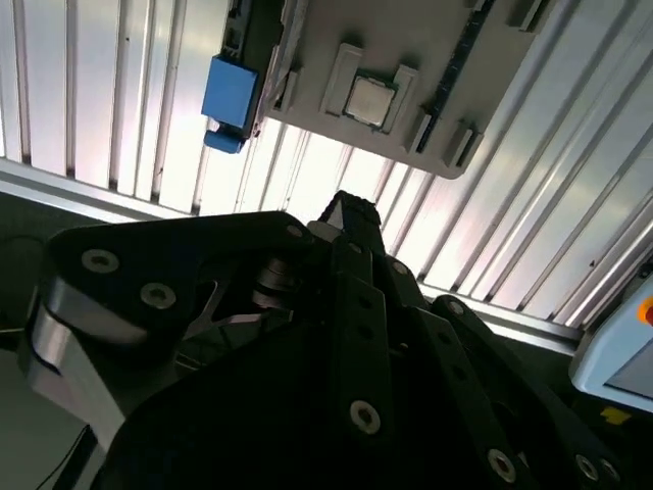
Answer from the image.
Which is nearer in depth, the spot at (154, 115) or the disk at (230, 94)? Closer: the disk at (230, 94)
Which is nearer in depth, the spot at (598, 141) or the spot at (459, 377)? Closer: the spot at (459, 377)
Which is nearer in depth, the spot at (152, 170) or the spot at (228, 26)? Closer: the spot at (228, 26)
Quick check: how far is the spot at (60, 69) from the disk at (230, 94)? About 9.6 inches, straight-line.
